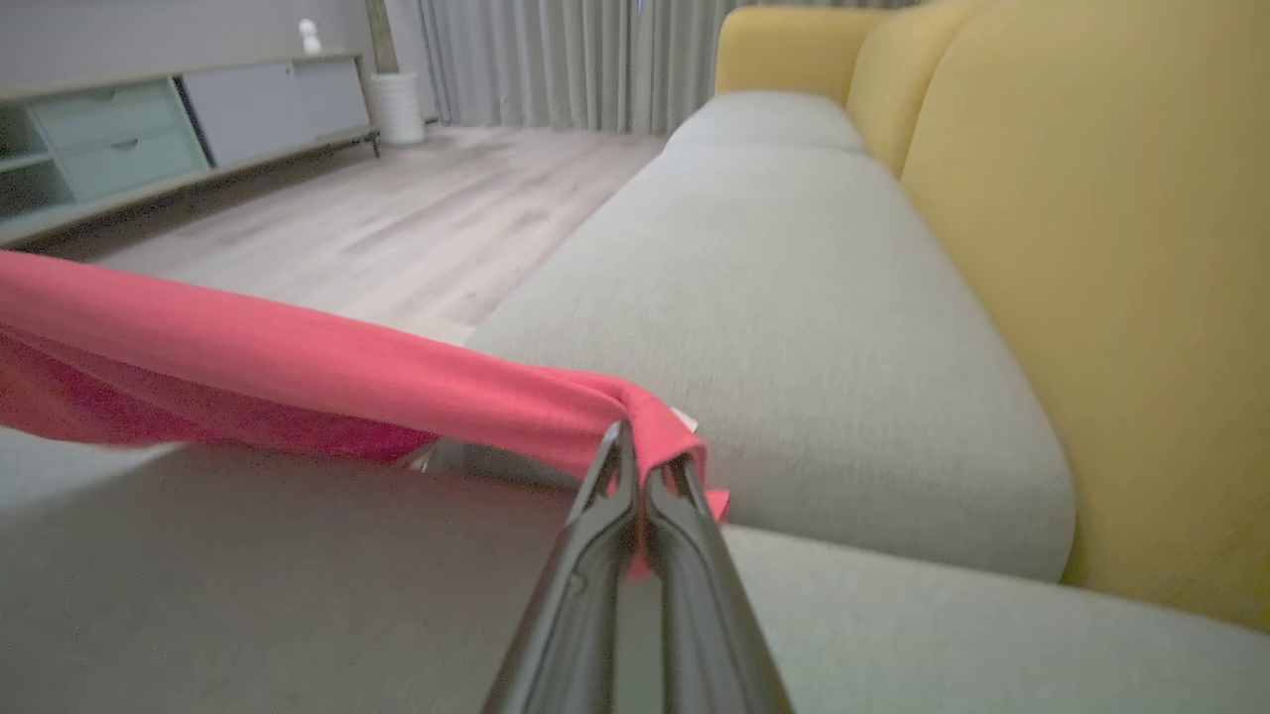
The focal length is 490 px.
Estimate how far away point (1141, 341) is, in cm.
35.7
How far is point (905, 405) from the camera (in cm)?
38.7
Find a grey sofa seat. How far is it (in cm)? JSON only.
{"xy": [751, 289], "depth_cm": 50.7}
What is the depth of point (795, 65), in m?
2.054
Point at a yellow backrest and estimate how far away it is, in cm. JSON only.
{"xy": [1086, 170], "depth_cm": 46.0}
